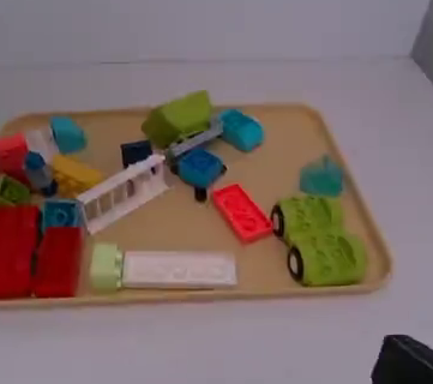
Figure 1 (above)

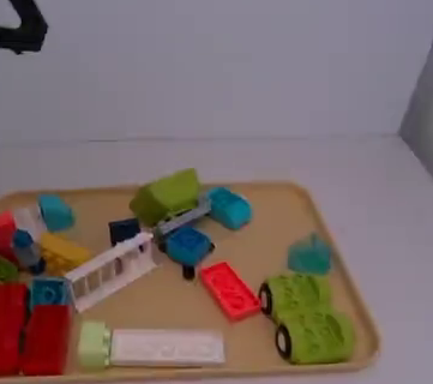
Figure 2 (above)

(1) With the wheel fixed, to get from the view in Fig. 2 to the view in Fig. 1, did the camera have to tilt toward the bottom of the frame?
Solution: Yes
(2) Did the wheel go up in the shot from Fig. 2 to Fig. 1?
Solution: Yes
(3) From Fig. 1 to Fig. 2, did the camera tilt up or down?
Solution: Up
